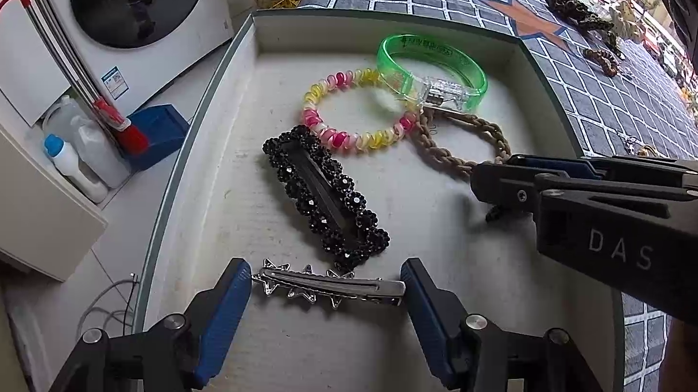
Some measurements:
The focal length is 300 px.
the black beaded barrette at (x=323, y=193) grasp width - 2.8 centimetres
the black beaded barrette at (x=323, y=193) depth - 13.8 centimetres
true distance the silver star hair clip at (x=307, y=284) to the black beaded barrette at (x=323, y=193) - 4.2 centimetres
